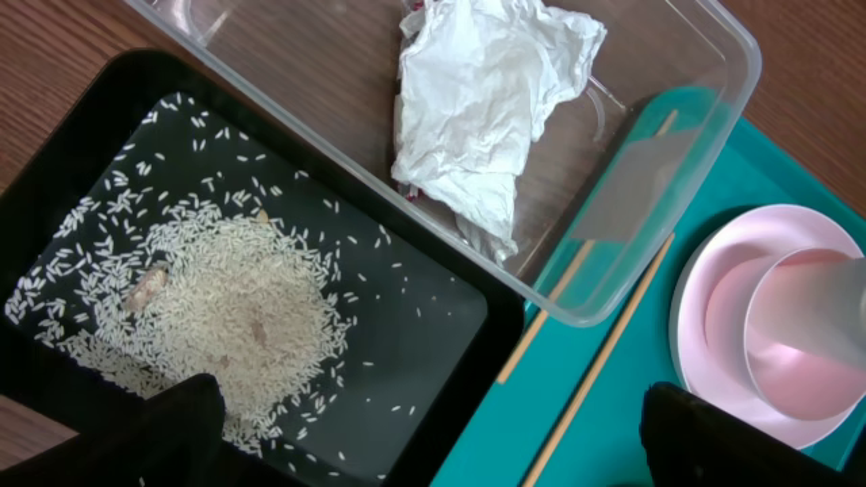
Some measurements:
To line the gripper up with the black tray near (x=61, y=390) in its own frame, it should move 20.6cm left and 10.5cm down.
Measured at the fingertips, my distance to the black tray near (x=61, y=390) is 25.6cm.
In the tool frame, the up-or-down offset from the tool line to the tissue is 6.0cm up.
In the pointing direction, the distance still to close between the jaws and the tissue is 21.0cm.
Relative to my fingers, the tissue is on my right.
